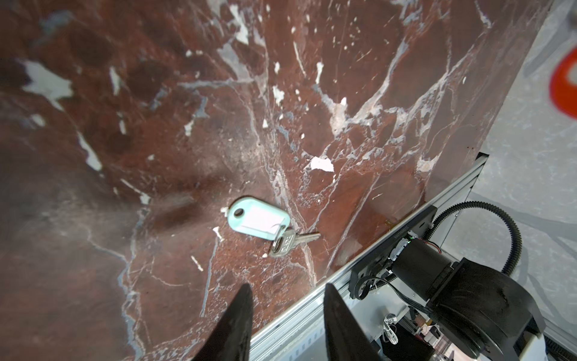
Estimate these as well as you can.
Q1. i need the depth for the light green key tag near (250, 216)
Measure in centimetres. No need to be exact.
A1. around 13 cm

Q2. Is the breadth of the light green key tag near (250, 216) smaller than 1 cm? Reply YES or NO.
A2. NO

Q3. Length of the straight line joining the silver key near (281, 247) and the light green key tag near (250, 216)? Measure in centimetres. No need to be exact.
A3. around 5 cm

